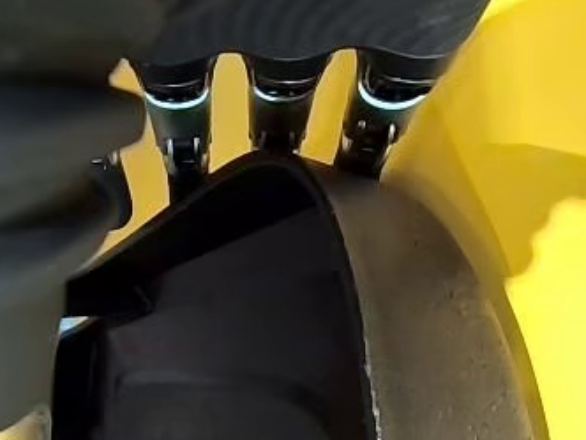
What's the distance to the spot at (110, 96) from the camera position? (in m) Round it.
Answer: The spot at (110, 96) sits about 0.06 metres away.
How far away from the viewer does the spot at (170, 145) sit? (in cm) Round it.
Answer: 17 centimetres, roughly.
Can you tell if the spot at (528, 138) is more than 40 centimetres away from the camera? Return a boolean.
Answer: false
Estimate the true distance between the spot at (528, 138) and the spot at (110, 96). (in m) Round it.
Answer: 0.17 metres
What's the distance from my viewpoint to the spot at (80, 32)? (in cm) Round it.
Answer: Estimated at 5 centimetres.
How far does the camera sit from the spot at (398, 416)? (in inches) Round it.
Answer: Close to 4 inches.
